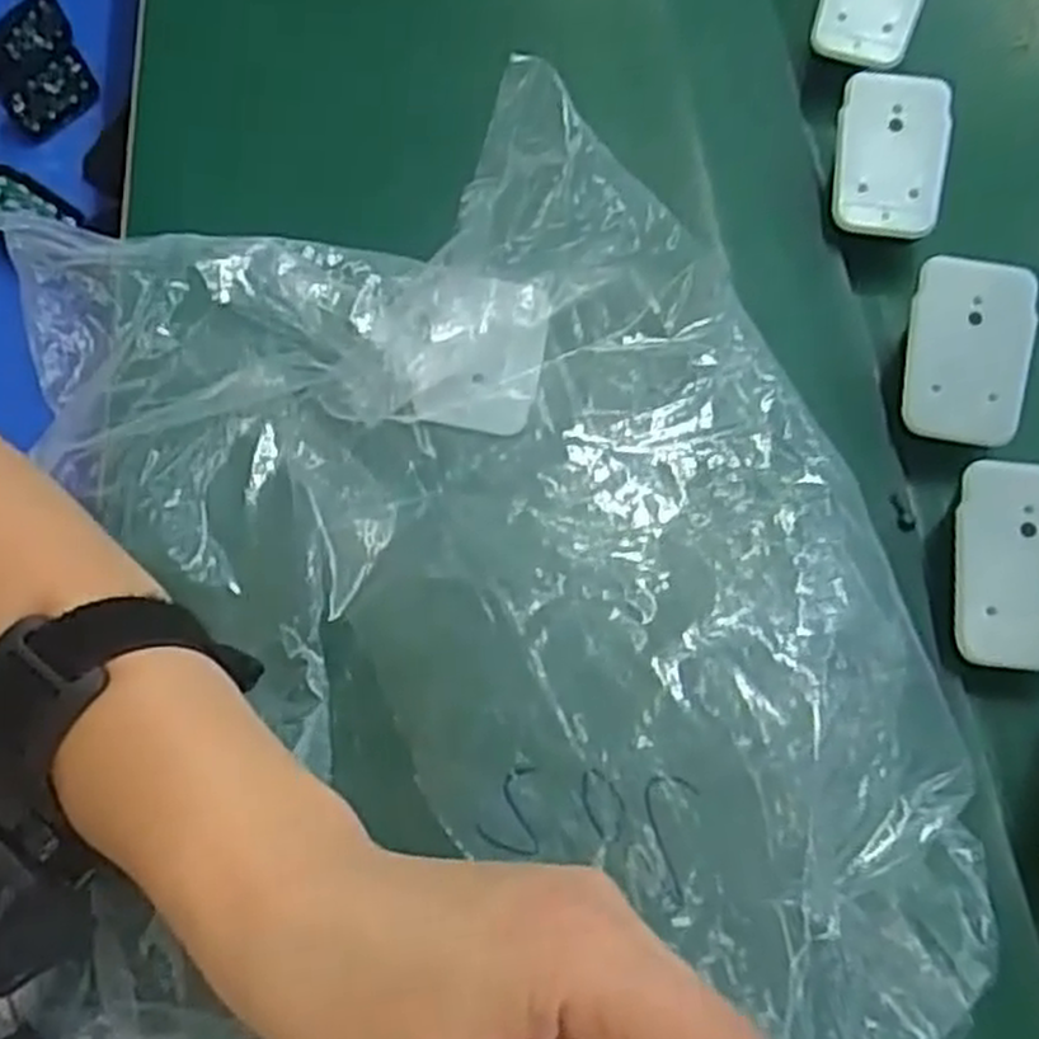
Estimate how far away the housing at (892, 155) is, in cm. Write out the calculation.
Edges: (891, 73), (891, 238)
Real size ≈ 6.8 cm
Size in pixels = 238 − 73 = 165 px
Focal length ≈ 1010 px
Depth = focal length × real size / size in pixels = 1010 × 6.8 / 165 = 41.6 cm
